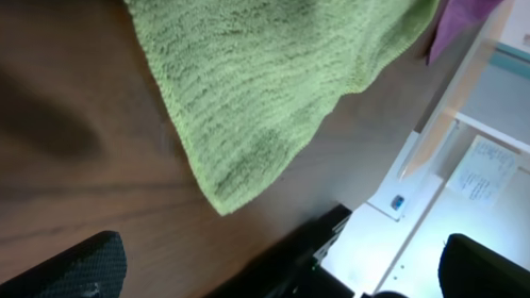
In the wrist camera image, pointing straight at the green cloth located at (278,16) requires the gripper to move up.
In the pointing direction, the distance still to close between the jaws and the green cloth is 0.081 meters.
